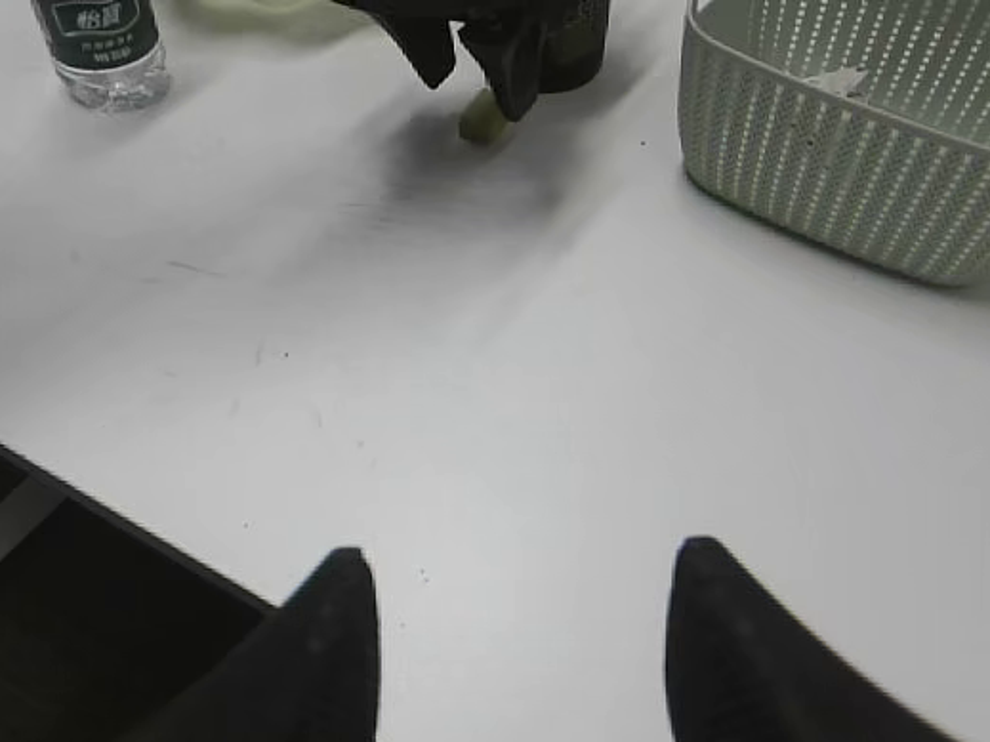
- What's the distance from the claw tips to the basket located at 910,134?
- 36 cm.
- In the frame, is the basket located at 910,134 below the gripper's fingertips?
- No.
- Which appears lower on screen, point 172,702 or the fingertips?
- Point 172,702.
